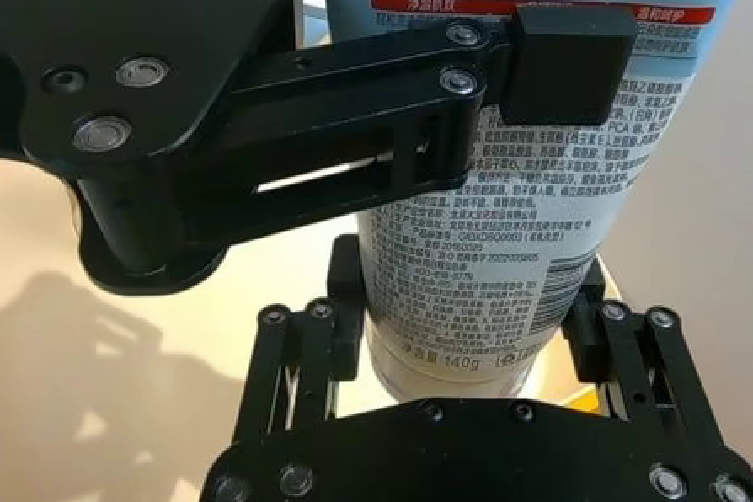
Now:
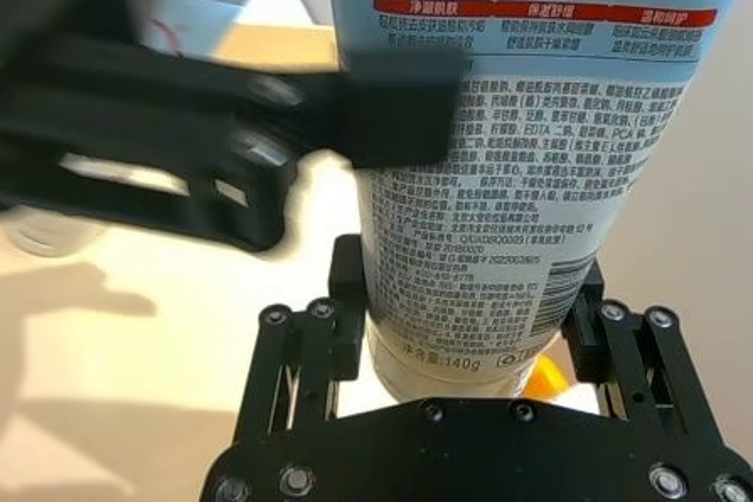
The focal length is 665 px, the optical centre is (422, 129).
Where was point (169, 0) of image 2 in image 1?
hidden
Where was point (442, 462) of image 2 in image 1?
on the gripper
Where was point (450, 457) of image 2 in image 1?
on the gripper
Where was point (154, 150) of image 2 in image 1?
moved
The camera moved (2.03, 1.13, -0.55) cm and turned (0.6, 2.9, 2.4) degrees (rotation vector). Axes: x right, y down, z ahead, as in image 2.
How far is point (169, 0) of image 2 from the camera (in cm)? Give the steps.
Same point in image 1: hidden, so can't triangulate
Depth by eye ≈ 24.8 cm
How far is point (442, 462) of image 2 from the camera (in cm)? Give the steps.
Same point in image 1: it moves with the camera, so can't triangulate
Depth by eye ≈ 11.0 cm
